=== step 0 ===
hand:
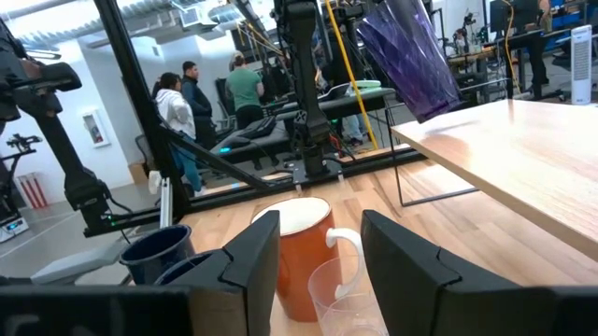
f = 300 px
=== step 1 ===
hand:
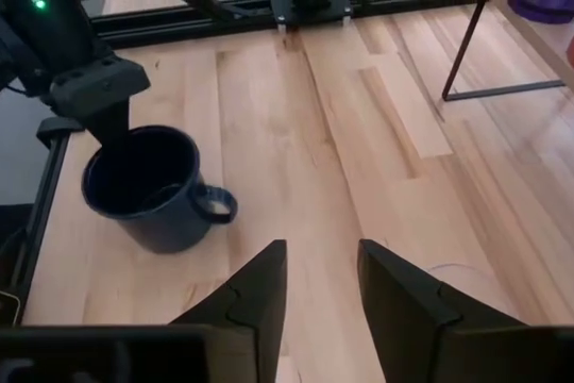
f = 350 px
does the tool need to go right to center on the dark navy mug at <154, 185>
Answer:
Nope.
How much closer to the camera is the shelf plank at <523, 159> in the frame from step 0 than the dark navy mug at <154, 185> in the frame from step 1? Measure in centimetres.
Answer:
9.0 cm.
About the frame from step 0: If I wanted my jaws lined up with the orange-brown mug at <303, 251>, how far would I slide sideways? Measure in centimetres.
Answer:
0.6 cm to the left.
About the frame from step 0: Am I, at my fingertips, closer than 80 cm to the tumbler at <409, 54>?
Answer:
Yep.
